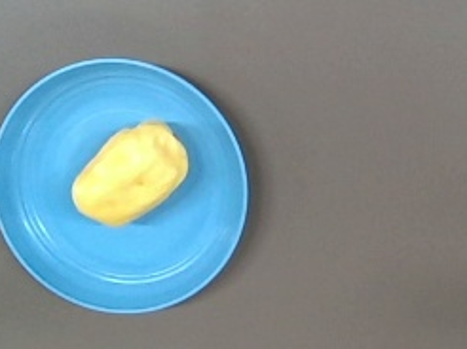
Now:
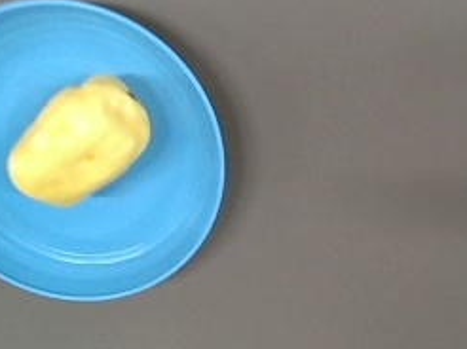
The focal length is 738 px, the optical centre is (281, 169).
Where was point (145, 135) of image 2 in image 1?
[184, 168]
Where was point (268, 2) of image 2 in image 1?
[287, 70]
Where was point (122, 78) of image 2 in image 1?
[167, 124]
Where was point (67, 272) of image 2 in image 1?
[108, 287]
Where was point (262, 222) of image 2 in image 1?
[274, 251]
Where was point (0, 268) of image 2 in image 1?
[53, 280]
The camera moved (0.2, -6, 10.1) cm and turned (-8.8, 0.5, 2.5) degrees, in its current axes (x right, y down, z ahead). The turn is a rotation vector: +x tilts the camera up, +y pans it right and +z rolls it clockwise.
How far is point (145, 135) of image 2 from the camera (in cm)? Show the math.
In image 1: (184, 168)
Lens distortion: small
With the camera's turn undone = (184, 168) rotated by (8.8, -0.5, -2.5) degrees = (174, 58)
Shift in y = 58 - 135 = -77 px
Pixels from centre = 58 - 169 = -111 px
Depth = (focal length × move down - pixels from centre × move ahead) / shift = (738 × (-6) - (-111) × 10.1) / (-77) = (-4428 - (-1121.1)) / (-77) = -3306.9 / (-77) = 42.9 cm
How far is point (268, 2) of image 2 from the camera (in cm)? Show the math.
In image 1: (287, 70)
Lens distortion: small
With the camera's turn undone = (287, 70) rotated by (8.8, -0.5, -2.5) degrees = (274, -49)
Shift in y = -49 - 2 = -51 px
Pixels from centre = -49 - 169 = -218 px
Depth = (focal length × move down - pixels from centre × move ahead) / shift = (738 × (-6) - (-218) × 10.1) / (-51) = (-4428 - (-2201.8)) / (-51) = -2226.2 / (-51) = 43.7 cm
